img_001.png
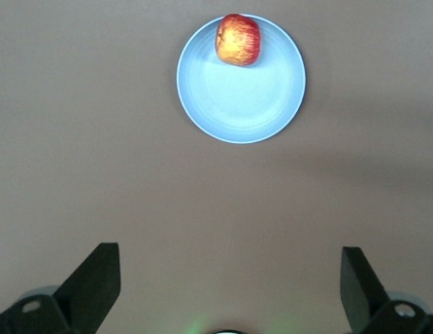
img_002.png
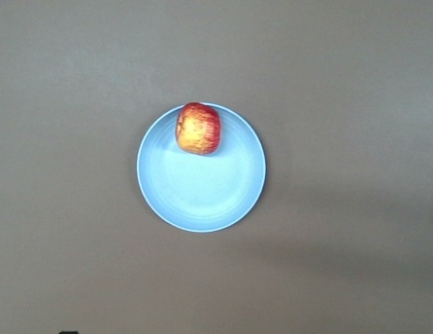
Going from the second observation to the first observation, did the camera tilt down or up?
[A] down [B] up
A
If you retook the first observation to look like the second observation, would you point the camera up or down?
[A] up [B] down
A
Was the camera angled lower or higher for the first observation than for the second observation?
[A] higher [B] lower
B
